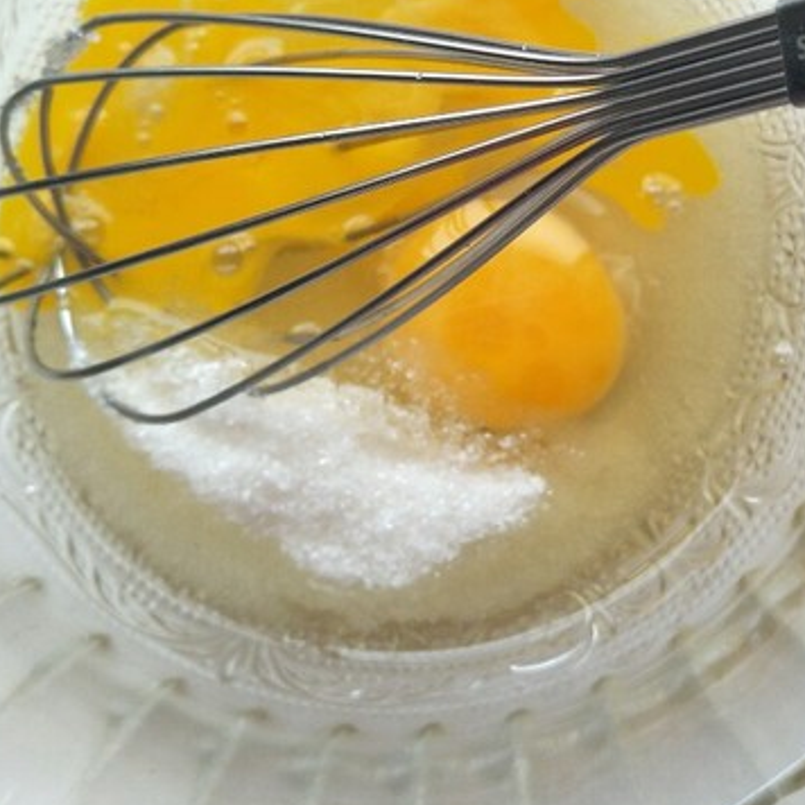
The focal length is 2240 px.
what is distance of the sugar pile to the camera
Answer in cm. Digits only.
36.6

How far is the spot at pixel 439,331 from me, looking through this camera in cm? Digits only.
36.8

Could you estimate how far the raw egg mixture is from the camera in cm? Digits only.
37.0

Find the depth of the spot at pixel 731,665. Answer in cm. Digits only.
34.7

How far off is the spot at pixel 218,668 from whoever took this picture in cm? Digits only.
36.1

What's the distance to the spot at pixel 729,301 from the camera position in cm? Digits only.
37.6

